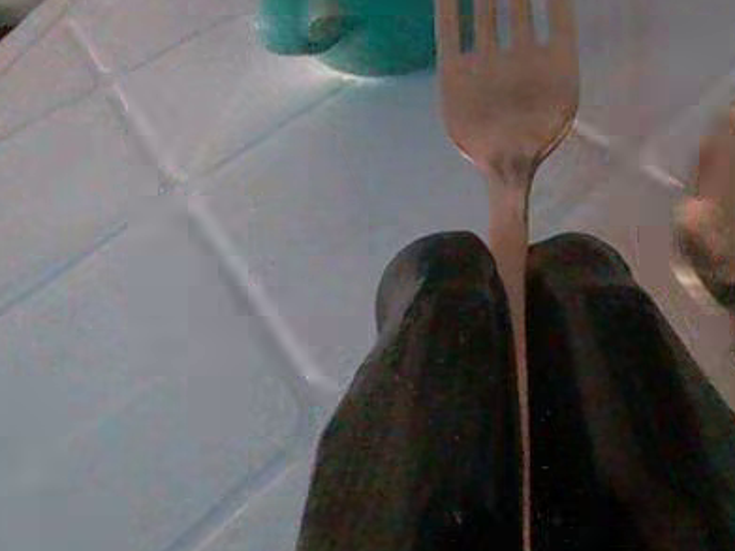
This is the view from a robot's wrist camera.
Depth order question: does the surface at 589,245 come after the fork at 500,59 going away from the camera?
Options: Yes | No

No

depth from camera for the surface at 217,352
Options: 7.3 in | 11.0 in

7.3 in

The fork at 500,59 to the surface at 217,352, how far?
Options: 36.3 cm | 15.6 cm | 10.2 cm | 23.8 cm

10.2 cm

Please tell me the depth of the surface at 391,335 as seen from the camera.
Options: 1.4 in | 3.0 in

3.0 in

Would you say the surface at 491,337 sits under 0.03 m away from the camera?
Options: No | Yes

No

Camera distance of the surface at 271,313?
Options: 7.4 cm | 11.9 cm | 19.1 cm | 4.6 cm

19.1 cm

